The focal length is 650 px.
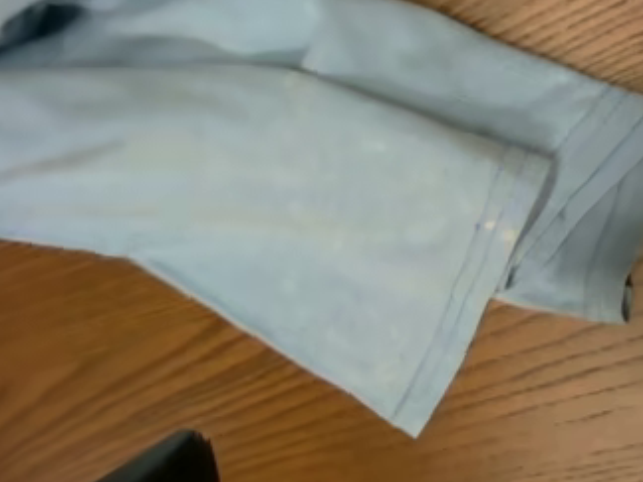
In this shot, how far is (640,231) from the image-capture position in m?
0.22

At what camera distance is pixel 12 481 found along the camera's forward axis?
468mm

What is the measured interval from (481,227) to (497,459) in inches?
4.47

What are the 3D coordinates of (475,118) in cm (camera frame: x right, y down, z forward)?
(5.9, -4.7, 24.1)

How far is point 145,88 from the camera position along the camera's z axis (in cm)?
28.3

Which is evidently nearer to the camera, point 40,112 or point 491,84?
point 491,84

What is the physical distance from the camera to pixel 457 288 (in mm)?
260

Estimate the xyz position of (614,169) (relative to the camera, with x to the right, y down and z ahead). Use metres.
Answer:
(0.107, -0.026, 0.221)

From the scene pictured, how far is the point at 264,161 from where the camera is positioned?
267 mm

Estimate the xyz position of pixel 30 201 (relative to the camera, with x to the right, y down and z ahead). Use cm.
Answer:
(-12.7, -1.8, 31.4)

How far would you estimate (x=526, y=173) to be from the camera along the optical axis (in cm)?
23.3

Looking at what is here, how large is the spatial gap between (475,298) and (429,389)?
5.3 centimetres

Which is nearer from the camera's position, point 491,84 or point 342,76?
point 491,84

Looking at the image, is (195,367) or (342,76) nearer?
(342,76)

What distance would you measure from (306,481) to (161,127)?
0.631ft

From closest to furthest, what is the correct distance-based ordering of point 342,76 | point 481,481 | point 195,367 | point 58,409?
point 342,76, point 481,481, point 195,367, point 58,409

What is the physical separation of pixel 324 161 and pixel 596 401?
14.9 cm

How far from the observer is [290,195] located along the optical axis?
10.59 inches

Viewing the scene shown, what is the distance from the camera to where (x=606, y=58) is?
0.21 metres

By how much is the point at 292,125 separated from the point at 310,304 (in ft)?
0.28

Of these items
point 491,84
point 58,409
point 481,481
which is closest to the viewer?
point 491,84

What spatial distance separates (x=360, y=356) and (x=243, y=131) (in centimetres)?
11.2

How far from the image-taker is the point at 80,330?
15.34 inches
